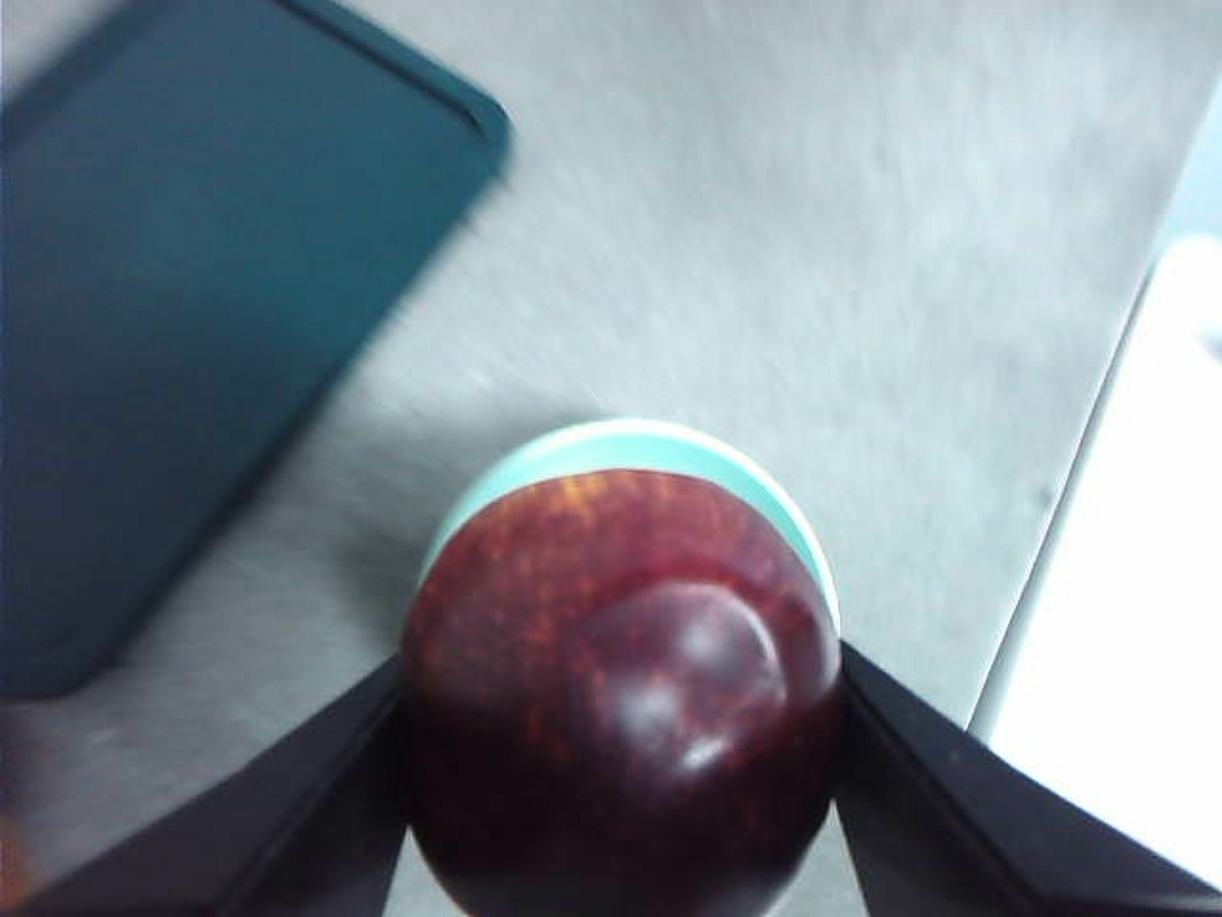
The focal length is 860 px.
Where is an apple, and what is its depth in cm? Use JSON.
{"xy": [621, 648], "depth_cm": 8.9}
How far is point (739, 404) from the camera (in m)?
0.333
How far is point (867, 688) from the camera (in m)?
0.104
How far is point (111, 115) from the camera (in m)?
0.324
